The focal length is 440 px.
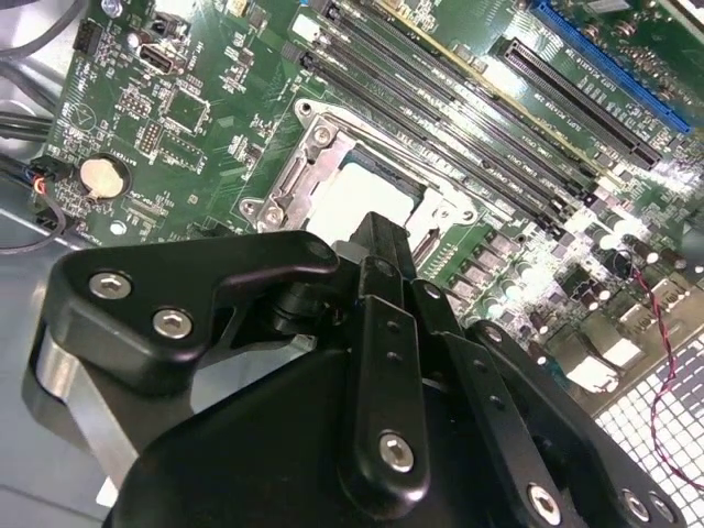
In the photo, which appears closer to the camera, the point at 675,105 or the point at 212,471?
the point at 212,471

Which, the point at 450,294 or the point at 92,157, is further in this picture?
the point at 450,294

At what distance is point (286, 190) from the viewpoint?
209mm

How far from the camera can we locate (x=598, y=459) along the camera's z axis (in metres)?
0.09

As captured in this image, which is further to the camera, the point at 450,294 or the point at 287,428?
the point at 450,294

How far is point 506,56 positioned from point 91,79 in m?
0.18

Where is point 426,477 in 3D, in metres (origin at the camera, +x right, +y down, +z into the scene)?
(0.011, 0.031, 0.062)

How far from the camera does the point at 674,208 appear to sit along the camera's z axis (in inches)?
8.59

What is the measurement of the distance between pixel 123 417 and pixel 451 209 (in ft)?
0.59

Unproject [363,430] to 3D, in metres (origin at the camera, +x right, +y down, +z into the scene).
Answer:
(0.002, 0.025, 0.064)

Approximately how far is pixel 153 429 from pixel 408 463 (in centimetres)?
3.8

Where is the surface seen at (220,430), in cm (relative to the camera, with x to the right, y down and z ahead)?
(-1.9, 2.4, 6.2)

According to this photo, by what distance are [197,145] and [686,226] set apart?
25.0cm

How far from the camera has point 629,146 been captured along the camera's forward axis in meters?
0.20

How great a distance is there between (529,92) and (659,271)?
11.9cm

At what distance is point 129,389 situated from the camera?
0.07 meters

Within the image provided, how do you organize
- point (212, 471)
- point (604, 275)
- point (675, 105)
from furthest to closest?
point (604, 275) → point (675, 105) → point (212, 471)

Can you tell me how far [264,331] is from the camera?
0.11 meters

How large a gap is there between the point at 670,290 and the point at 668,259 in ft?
0.06

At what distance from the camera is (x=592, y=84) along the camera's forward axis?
0.19 meters

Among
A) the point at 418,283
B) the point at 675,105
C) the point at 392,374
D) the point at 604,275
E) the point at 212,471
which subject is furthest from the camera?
the point at 604,275

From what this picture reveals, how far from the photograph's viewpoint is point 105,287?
7.0cm

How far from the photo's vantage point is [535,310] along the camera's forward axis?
24.7 centimetres
